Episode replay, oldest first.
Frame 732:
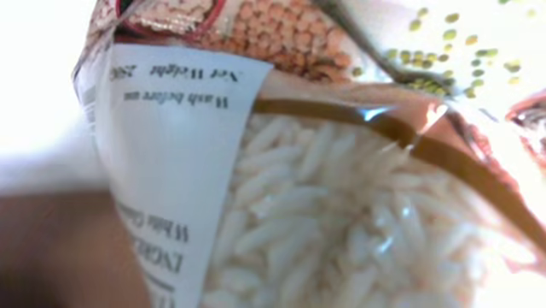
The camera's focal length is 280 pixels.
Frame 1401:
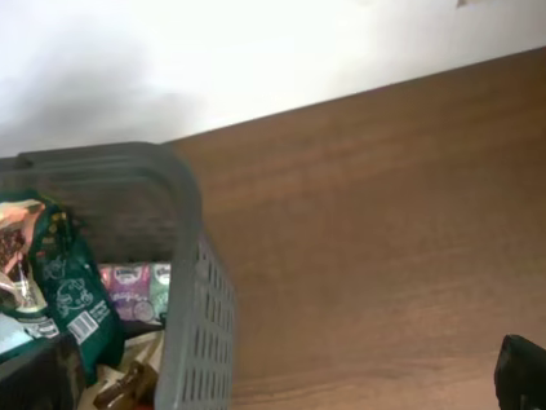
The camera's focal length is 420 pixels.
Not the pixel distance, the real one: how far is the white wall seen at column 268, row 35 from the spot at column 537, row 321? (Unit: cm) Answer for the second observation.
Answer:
49 centimeters
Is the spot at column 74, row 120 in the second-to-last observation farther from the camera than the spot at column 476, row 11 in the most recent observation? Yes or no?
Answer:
no
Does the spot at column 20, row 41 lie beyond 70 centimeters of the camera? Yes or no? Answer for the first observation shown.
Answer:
no
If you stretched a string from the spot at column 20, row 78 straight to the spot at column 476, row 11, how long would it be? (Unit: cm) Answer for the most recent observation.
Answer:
61 centimeters
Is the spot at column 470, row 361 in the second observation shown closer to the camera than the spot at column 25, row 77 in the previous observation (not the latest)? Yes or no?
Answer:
no
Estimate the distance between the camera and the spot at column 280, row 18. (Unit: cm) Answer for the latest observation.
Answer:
52 centimeters
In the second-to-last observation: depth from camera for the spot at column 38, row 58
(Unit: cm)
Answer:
31 centimeters
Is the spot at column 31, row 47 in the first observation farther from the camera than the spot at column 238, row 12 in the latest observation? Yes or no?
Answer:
no
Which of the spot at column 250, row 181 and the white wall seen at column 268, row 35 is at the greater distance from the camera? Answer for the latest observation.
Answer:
the spot at column 250, row 181
